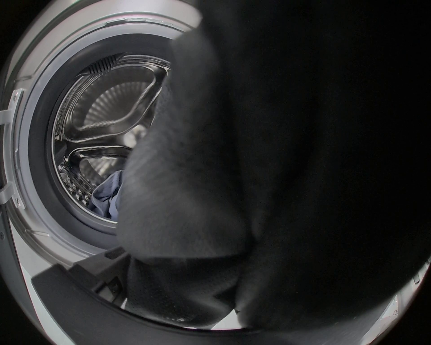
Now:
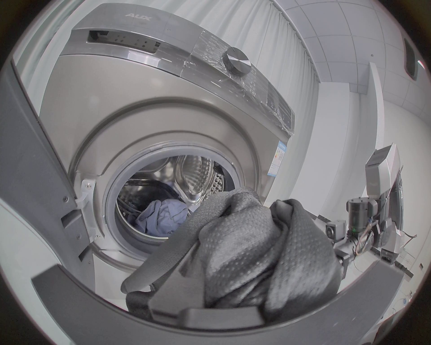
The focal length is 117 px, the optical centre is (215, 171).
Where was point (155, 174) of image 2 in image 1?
[127, 138]
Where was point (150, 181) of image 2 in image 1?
[119, 149]
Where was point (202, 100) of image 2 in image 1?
out of view
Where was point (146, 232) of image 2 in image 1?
[107, 216]
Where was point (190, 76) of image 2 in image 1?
out of view
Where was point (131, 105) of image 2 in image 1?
out of view
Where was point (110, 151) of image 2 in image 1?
out of view
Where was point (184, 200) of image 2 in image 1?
hidden
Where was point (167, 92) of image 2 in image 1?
out of view
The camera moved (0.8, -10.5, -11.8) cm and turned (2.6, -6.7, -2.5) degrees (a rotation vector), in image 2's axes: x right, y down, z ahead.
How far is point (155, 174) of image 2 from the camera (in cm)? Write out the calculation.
Same point in image 1: (127, 138)
Lens distortion: too large to triangulate
Depth ≈ 44.8 cm
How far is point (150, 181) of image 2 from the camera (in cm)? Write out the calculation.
Same point in image 1: (119, 149)
Lens distortion: too large to triangulate
Depth ≈ 45.4 cm
